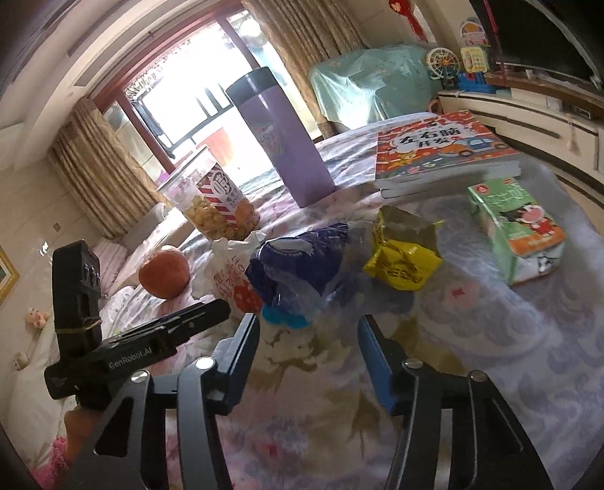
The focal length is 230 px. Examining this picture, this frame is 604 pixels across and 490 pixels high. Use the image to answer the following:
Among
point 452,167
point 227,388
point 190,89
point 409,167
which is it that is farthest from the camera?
point 190,89

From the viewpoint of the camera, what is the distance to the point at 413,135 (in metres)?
0.25

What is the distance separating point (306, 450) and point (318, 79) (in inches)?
82.04

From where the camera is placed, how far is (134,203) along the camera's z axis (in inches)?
67.65

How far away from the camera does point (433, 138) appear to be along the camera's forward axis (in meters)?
0.22

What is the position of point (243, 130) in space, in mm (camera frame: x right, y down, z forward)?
(-876, -1766, 2770)

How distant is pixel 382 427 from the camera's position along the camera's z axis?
9.4 centimetres

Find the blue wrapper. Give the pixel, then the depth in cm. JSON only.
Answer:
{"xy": [298, 264], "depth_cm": 13.3}

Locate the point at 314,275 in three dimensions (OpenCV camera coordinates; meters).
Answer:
(0.004, 0.009, 0.137)

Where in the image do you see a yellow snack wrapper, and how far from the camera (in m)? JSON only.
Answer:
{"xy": [404, 259], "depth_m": 0.121}

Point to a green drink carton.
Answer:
(517, 230)

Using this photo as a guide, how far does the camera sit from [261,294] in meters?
0.15

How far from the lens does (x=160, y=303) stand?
1.106ft

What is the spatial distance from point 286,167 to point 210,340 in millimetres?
217

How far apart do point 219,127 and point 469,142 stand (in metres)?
3.26

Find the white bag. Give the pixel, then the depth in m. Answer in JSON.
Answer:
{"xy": [226, 271], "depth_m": 0.195}

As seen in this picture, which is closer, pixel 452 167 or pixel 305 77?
pixel 452 167

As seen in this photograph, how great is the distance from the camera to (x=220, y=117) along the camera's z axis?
256.1cm

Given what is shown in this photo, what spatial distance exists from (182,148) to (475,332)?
3428mm

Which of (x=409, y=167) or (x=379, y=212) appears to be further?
(x=409, y=167)

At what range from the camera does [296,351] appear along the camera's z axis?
0.508 feet
